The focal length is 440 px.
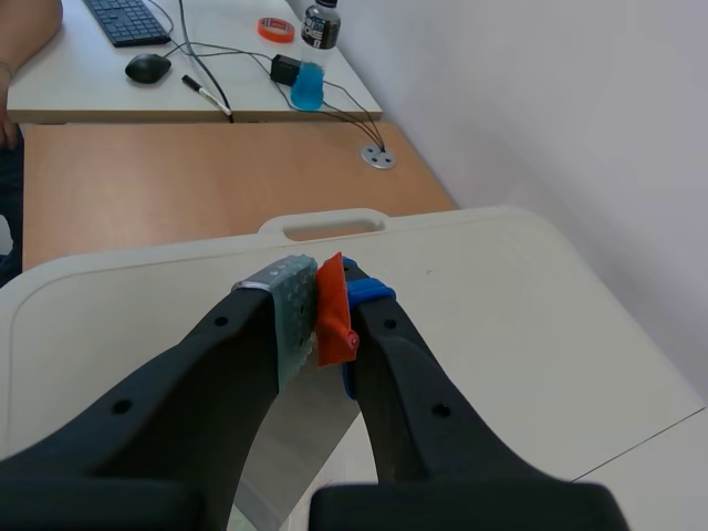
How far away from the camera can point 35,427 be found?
24.9 centimetres

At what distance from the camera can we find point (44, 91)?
0.703 meters

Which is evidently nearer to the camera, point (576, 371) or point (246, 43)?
point (576, 371)

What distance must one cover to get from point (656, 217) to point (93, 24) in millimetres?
1045

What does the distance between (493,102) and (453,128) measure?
10.9 centimetres

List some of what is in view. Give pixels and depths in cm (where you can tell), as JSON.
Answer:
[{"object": "white table", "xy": [498, 300], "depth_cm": 40.4}, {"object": "orange handle", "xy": [333, 313]}]

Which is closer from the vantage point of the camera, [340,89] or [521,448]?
[521,448]

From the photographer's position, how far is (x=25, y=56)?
0.731 metres

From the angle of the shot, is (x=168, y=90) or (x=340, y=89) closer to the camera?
(x=168, y=90)

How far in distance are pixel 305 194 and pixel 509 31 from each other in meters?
0.406

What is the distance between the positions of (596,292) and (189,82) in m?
0.774

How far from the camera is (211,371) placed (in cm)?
7.8

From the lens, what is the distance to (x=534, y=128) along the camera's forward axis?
0.650 m

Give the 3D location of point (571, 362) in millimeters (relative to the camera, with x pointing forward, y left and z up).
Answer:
(380, -186, -88)

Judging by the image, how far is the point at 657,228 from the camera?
0.525 m

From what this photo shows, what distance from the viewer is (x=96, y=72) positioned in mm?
767

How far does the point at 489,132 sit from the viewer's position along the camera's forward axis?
2.388 feet

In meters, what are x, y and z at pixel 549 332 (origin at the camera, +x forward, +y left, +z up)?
(0.396, -0.173, -0.064)
